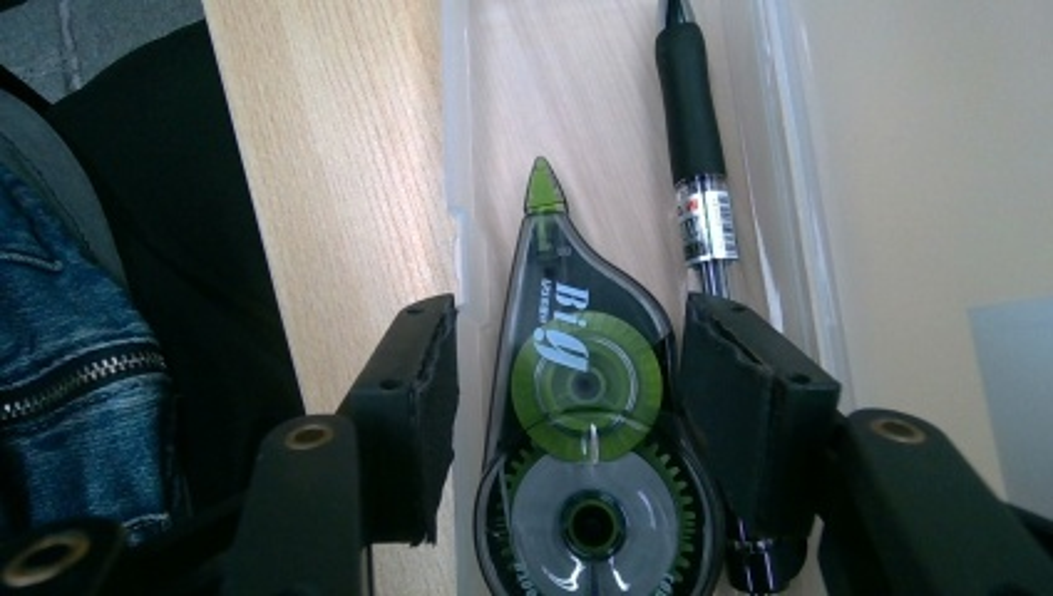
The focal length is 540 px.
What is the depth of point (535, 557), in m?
0.089
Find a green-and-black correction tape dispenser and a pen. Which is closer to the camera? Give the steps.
Green-and-black correction tape dispenser: at (597, 510), depth: about 8.8 cm
Pen: at (696, 155), depth: about 12.1 cm
Comparison: 8.8 < 12.1
Closer: green-and-black correction tape dispenser
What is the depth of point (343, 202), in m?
0.143
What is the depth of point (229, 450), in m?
0.218
